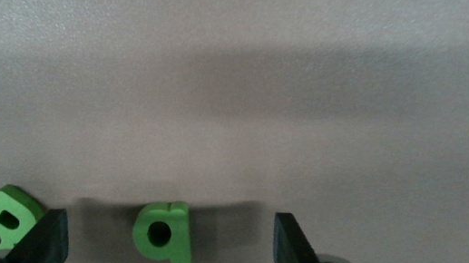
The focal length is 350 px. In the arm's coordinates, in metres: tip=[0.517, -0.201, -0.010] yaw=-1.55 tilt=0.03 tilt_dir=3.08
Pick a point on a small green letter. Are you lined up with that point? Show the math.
Small green letter: at (161, 233)
Spot straight below the gripper: (171, 229)
Offset right in the image ≈ -0.004 m
Offset up in the image ≈ 0.001 m
Image right, in the arm's axes = (cos(yaw), sin(yaw)) = (cos(-1.55), sin(-1.55)) = (0.021, -1.000)
Image up, in the arm's axes = (-sin(yaw), cos(yaw)) = (1.000, 0.021)
Move = offset right × image right + offset up × image up = -0.004 × (0.021, -1.000) + 0.001 × (1.000, 0.021) = (0.001, 0.004) m
New position = tip + move = (0.517, -0.201) + (0.001, 0.004) = (0.518, -0.197) m
Distance to move = √(0.001² + 0.004²) = 0.004 m
Lined up (within 0.02 m)? 0.004 < 0.02, so yes
